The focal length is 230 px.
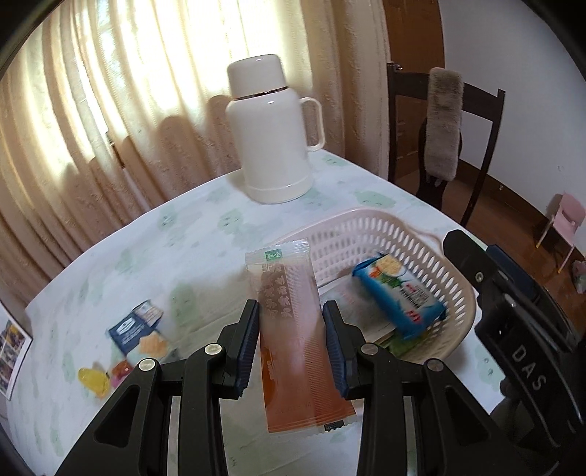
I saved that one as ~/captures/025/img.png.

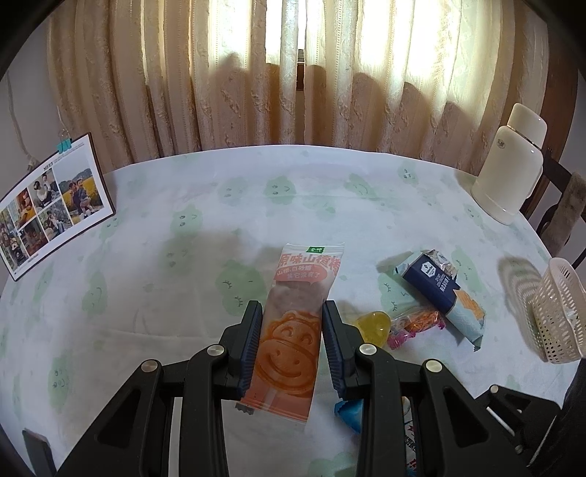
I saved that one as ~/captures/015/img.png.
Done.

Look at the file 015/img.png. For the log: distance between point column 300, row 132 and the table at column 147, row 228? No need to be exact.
Approx. 699 mm.
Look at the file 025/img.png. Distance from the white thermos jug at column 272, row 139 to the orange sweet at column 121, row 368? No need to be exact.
Approx. 375 mm.
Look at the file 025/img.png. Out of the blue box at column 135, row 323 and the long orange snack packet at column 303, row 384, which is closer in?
The long orange snack packet.
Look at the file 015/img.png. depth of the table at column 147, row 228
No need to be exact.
Approx. 252 mm.
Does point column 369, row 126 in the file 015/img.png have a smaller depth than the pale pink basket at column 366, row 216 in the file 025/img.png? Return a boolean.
False
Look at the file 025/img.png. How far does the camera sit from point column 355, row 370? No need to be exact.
Approx. 68 mm.
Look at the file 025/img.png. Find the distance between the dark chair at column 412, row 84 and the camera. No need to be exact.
Approx. 493 mm.
